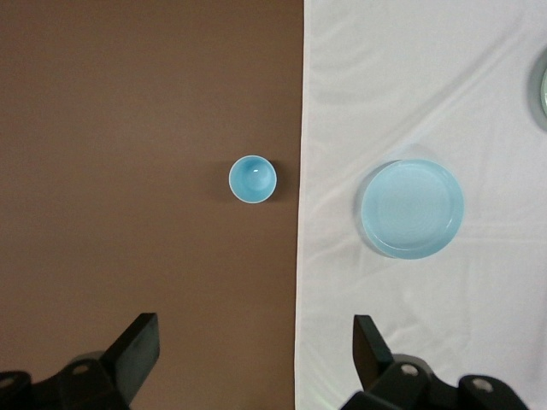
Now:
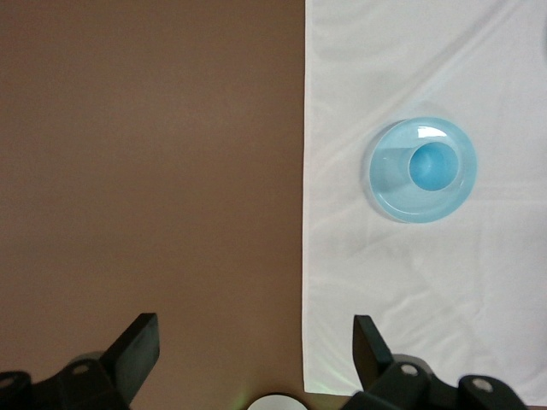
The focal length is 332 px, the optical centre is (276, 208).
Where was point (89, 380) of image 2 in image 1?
on the gripper
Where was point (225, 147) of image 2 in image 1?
[223, 181]
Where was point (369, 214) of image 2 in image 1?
[361, 249]
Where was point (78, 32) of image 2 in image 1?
[85, 69]
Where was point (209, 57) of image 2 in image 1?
[211, 96]
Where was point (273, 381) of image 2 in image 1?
out of view
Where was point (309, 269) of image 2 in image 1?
[303, 301]
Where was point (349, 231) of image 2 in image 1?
[342, 264]
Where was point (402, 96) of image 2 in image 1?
[394, 138]
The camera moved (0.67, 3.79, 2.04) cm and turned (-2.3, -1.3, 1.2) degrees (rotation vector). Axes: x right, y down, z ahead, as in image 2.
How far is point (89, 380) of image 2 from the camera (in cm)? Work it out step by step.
Same point in image 1: it moves with the camera, so can't triangulate
Estimated depth ≈ 9.9 cm
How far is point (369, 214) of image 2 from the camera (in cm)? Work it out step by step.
Same point in image 1: (361, 249)
Lens distortion: small
With the camera's turn undone = (361, 249) rotated by (2.3, 1.3, -1.2) degrees = (369, 234)
Shift in y = 234 - 214 = 20 px
Pixels from centre = 234 - 208 = 26 px
Depth = (focal length · move down - pixels from centre · move ahead) / shift = (332 · 3.79 - 26 · 2.04) / 20 = (1258.28 - 53.04) / 20 = 1205.24 / 20 = 60.3 cm
